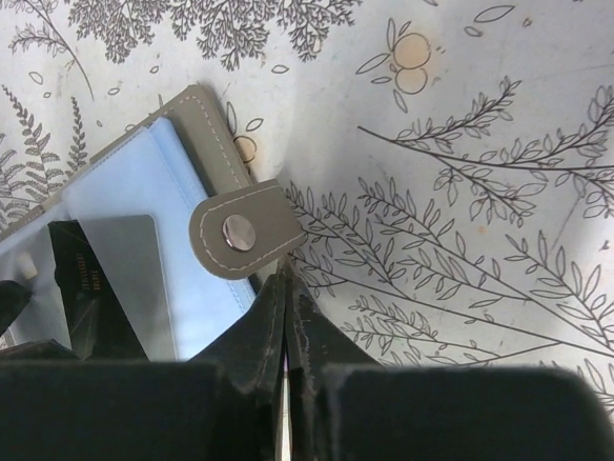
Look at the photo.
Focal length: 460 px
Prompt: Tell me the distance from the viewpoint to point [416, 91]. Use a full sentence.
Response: The camera depth at point [416, 91] is 12.9 centimetres.

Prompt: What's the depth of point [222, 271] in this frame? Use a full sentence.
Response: In this image, the depth of point [222, 271] is roughly 11.5 centimetres.

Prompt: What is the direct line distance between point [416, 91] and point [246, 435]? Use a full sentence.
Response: The direct distance between point [416, 91] and point [246, 435] works out to 10.7 centimetres.

